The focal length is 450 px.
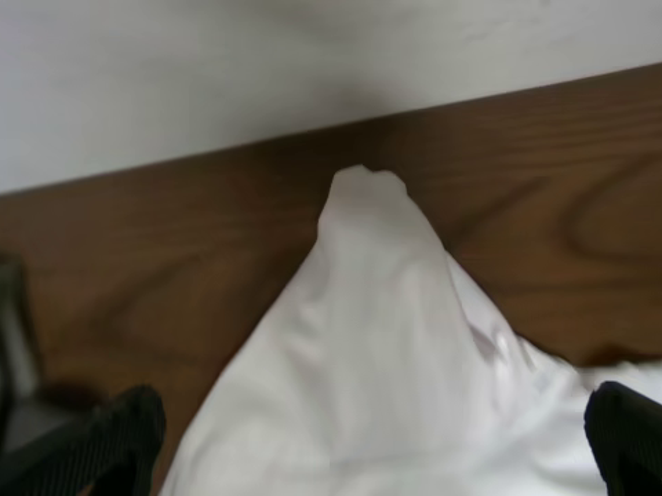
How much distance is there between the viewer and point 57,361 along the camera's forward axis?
27.7cm

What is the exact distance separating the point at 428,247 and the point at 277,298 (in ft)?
0.316

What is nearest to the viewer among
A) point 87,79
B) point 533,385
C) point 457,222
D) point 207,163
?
point 87,79

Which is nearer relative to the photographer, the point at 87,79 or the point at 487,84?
the point at 87,79

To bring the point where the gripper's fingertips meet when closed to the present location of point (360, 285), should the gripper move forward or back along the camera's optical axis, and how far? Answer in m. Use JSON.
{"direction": "forward", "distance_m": 0.177}

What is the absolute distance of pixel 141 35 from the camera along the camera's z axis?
203mm

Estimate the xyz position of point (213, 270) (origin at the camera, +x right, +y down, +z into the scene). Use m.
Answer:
(-0.071, 0.014, 0.284)

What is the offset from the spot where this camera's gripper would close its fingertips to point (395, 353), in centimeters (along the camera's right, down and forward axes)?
(2.9, 2.8, 16.5)

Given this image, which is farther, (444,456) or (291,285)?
(291,285)

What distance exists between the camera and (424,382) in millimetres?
254

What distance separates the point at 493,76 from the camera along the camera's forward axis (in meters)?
0.278

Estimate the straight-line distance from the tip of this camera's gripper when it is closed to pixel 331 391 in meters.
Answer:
0.170

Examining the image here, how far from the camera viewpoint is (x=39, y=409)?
0.255 metres

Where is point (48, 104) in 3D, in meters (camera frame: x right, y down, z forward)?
(-0.139, -0.072, 0.236)

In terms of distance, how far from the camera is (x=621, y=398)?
0.258 feet

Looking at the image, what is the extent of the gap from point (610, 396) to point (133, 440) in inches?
3.64

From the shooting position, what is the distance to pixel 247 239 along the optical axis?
0.942 ft

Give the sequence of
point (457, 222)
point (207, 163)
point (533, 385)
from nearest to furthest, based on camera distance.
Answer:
point (533, 385) → point (457, 222) → point (207, 163)

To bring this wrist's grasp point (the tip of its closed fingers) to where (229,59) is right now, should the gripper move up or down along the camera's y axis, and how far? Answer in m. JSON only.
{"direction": "up", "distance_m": 0.127}

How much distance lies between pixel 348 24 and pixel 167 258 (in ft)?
0.571

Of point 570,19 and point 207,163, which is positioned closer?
point 570,19

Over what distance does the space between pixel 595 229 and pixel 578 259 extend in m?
0.024

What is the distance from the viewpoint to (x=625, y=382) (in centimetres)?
24.1

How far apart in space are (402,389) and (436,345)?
32mm

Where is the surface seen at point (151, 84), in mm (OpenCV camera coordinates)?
(-90, -82, 235)

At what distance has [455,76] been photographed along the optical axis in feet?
0.891

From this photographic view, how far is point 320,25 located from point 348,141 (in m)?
0.093
